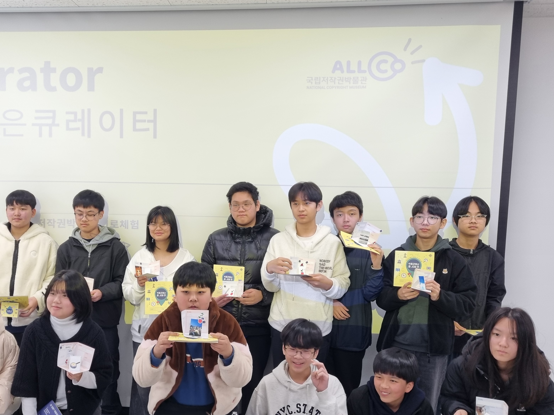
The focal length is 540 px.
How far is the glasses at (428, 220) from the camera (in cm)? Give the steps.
Edge pixels: (412, 218), (440, 220)
Physical span ≈ 14.7 cm
Span in the image = sqrt((440 - 412)^2 + (220 - 218)^2) = 28 px
Distance from the camera = focal length * physical span / span in the image = 540 * 14.7 / 28 = 283.5 cm
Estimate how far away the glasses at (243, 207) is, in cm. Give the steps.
Edge pixels: (230, 204), (254, 203)
Physical span ≈ 14.0 cm
Span in the image = sqrt((254 - 230)^2 + (204 - 203)^2) = 24 px
Distance from the camera = focal length * physical span / span in the image = 540 * 14.0 / 24 = 315.0 cm
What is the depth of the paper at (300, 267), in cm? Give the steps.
Edge pixels: (286, 272), (314, 272)
Physical span ≈ 14.9 cm
Span in the image = 314 - 286 = 28 px
Distance from the camera = focal length * physical span / span in the image = 540 * 14.9 / 28 = 287.4 cm
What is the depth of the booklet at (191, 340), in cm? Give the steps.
Edge pixels: (168, 337), (218, 339)
Physical span ≈ 21.7 cm
Span in the image = sqrt((218 - 168)^2 + (339 - 337)^2) = 50 px
Distance from the camera = focal length * physical span / span in the image = 540 * 21.7 / 50 = 234.4 cm
